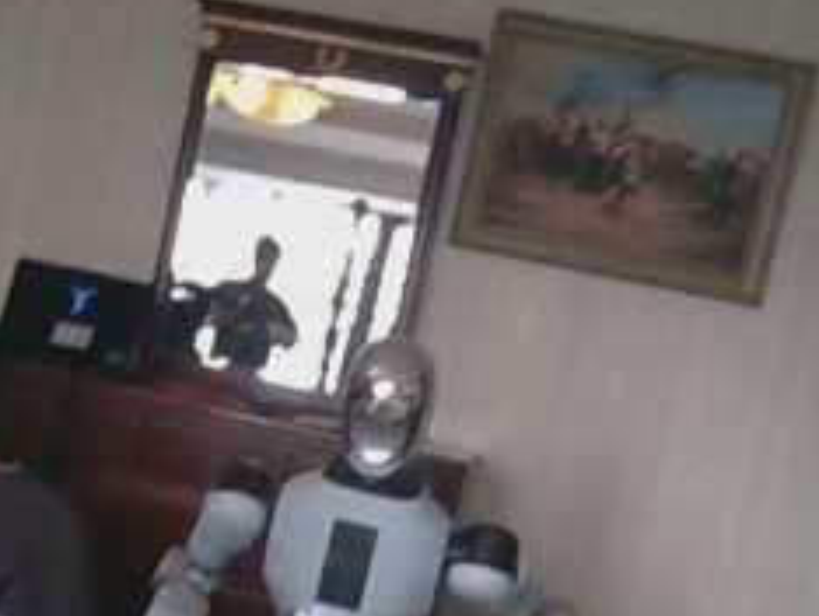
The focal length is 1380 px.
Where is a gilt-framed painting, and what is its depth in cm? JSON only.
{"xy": [628, 152], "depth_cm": 347.2}
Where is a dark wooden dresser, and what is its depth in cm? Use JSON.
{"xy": [138, 449], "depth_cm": 326.2}
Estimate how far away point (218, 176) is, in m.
3.62
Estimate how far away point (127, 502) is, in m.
3.28
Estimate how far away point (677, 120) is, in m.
3.44
